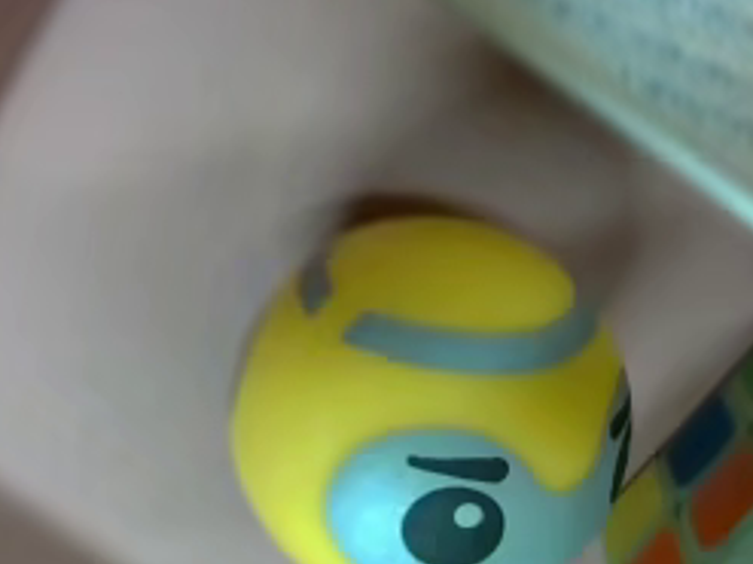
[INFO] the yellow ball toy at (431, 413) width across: 5 cm.
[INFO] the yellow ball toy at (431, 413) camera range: 12 cm.
